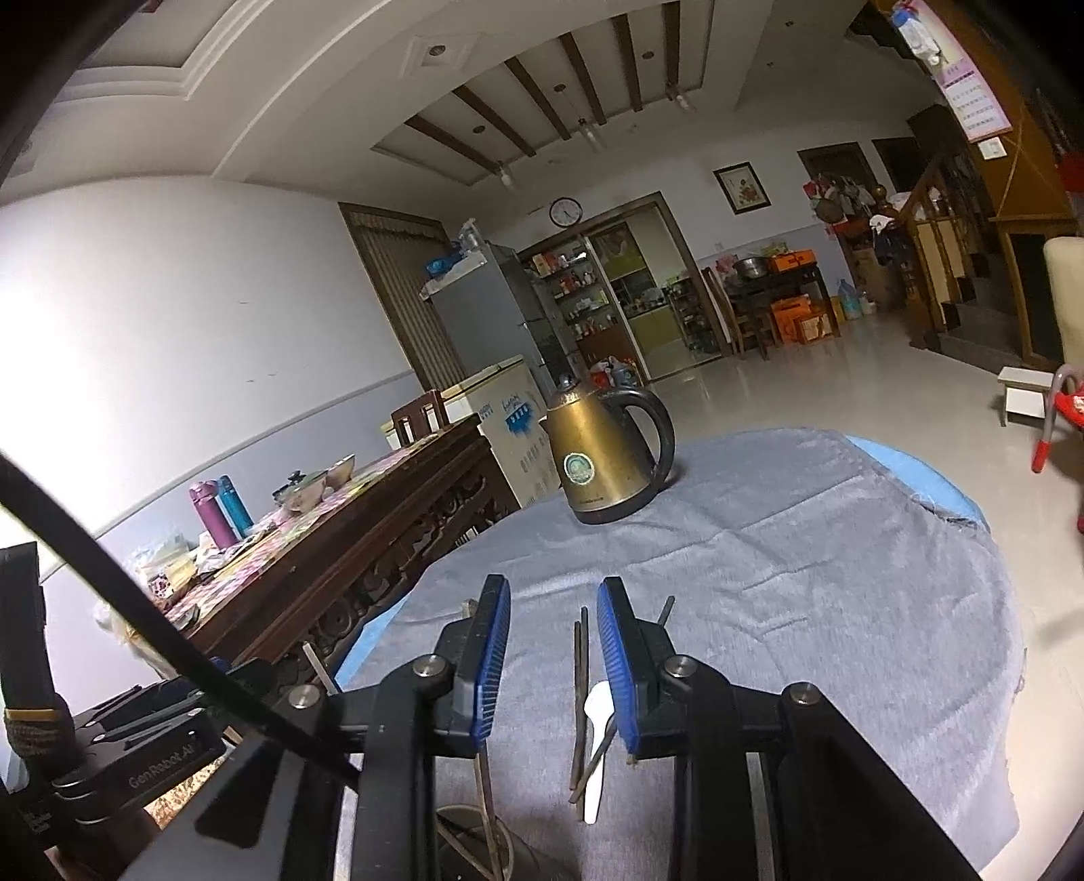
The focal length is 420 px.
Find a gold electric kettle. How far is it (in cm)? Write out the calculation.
Position in the image: (611, 475)
Opposite edges: (592, 384), (637, 510)
Apparent span = sqrt((637 - 592)**2 + (510 - 384)**2) = 134 px
Real span ~ 20.2 cm
Depth = focal length * real span / apparent span = 420 * 20.2 / 134 = 63.3 cm
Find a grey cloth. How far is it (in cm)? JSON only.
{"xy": [799, 561], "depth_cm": 36.2}
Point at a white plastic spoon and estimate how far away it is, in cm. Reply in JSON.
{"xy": [600, 701], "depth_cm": 32.1}
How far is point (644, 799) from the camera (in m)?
0.222
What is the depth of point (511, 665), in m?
0.426
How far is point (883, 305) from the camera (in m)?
3.056
